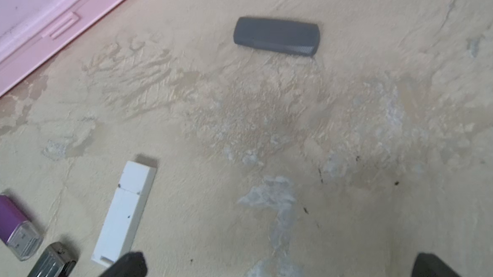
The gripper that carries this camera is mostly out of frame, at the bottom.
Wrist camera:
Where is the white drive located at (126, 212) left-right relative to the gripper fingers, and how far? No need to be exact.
Just about 4 inches left.

